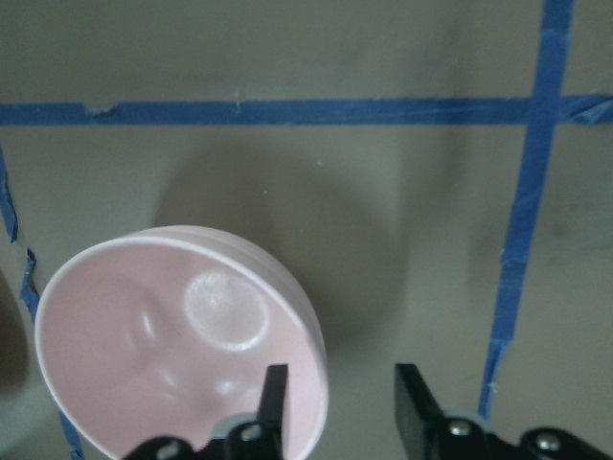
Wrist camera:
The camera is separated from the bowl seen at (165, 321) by 23 centimetres.
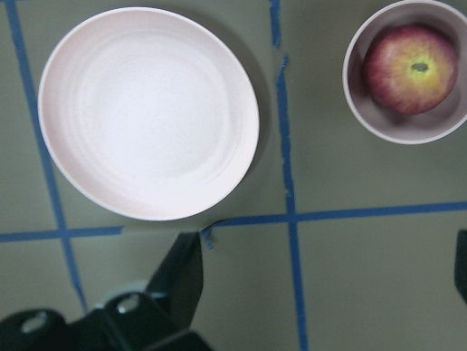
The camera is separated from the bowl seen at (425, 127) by 38 centimetres.
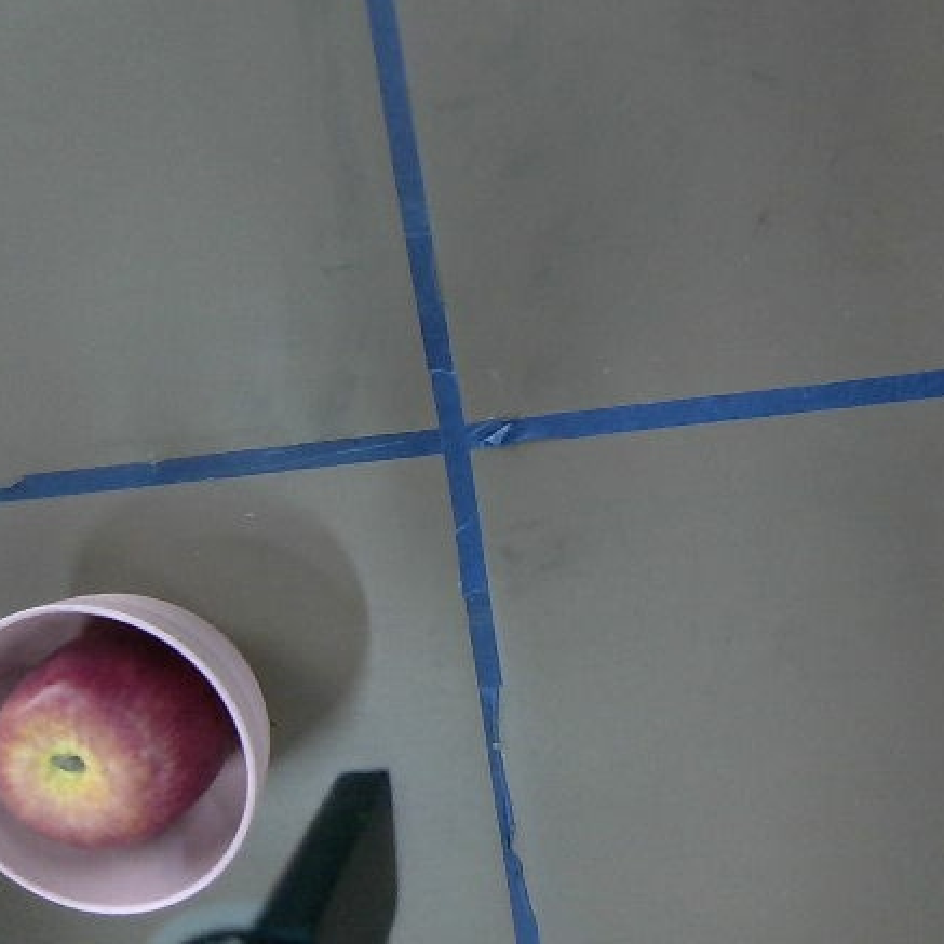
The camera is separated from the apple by 34 centimetres.
